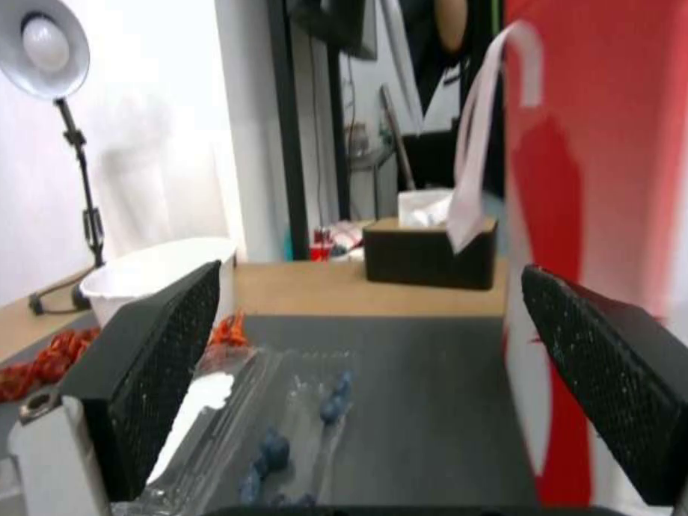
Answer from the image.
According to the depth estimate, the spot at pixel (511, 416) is 36 cm from the camera.
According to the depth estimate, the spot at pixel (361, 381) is 43 cm from the camera.
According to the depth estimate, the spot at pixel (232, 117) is 84 cm from the camera.
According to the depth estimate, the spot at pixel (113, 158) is 92 cm from the camera.
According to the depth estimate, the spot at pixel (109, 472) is 7 cm from the camera.
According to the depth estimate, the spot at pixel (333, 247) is 126 cm from the camera.
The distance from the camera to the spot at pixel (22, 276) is 110 cm.
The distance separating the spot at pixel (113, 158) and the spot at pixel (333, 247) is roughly 68 cm.
